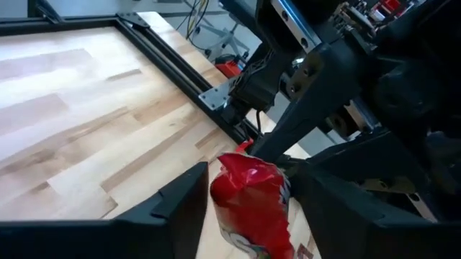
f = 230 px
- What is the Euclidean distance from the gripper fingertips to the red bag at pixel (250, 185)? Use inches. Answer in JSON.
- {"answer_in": 0.8}
